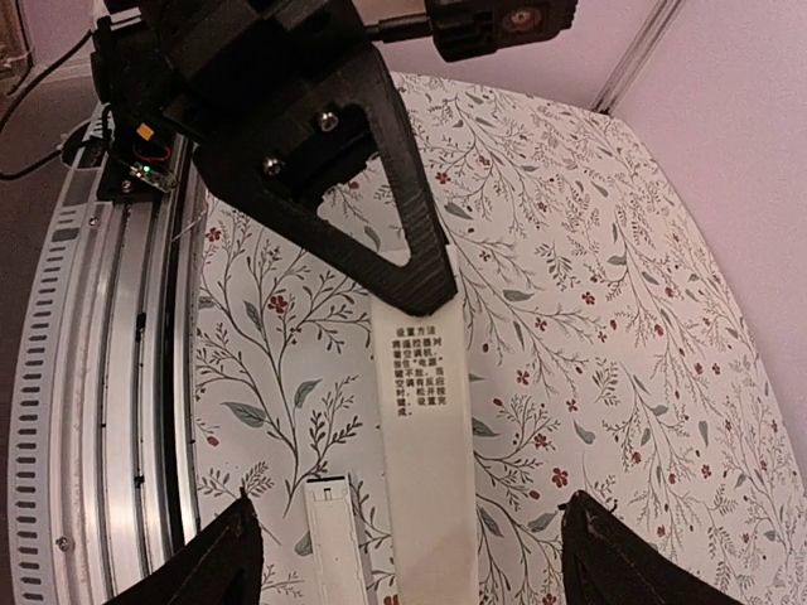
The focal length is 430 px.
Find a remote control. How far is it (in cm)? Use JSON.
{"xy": [337, 545], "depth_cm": 23.4}
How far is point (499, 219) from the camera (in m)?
0.455
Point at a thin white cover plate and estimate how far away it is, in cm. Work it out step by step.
Position in the image: (421, 416)
Opposite edges: (384, 454), (472, 447)
Size in pixels = sqrt((472 - 384)**2 + (454 - 447)**2) = 88 px
Real size ~ 2.7 cm
Distance from the camera = focal length * real size / size in pixels = 430 * 2.7 / 88 = 13.2 cm
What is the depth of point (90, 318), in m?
0.281
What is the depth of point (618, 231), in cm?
51.0
